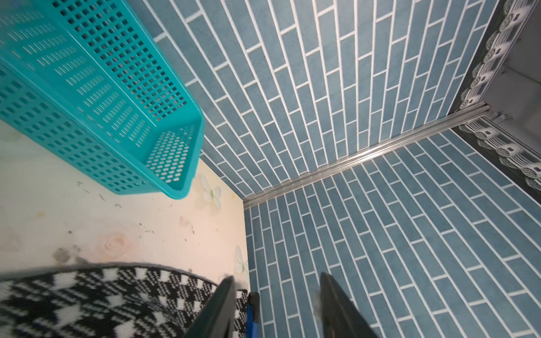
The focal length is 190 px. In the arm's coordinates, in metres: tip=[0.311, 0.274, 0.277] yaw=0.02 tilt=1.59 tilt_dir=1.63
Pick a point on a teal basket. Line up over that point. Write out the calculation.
Teal basket: at (88, 88)
Spot straight below the gripper: below the image
Offset right in the image: about -0.214 m
Offset up in the image: about 0.294 m
Image right, in the arm's axes = (cos(yaw), sin(yaw)) = (cos(0.02), sin(0.02)) = (1.000, 0.020)
Image up, in the arm's axes = (-sin(yaw), cos(yaw)) = (-0.020, 1.000)
Move = offset right * image right + offset up * image up = -0.214 * (1.000, 0.020) + 0.294 * (-0.020, 1.000) = (-0.220, 0.290) m
Target = tip + move = (0.311, 0.274) + (-0.220, 0.290) = (0.091, 0.564) m
Distance to move = sqrt((-0.220)^2 + 0.290^2) = 0.364 m
Lined up before the move (within 0.02 m)? 0.364 >= 0.02, so no
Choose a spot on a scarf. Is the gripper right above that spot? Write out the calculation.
Scarf: at (88, 295)
Spot straight below the gripper: below the image
Offset right in the image: about 0.025 m
Offset up in the image: about 0.088 m
Image right, in the arm's axes = (cos(yaw), sin(yaw)) = (cos(0.02), sin(0.02)) = (1.000, 0.020)
Image up, in the arm's axes = (-sin(yaw), cos(yaw)) = (-0.020, 1.000)
Move = offset right * image right + offset up * image up = 0.025 * (1.000, 0.020) + 0.088 * (-0.020, 1.000) = (0.023, 0.088) m
Target = tip + move = (0.311, 0.274) + (0.023, 0.088) = (0.334, 0.362) m
Distance to move = sqrt(0.023^2 + 0.088^2) = 0.091 m
Lined up (within 0.02 m)? 0.091 >= 0.02, so no
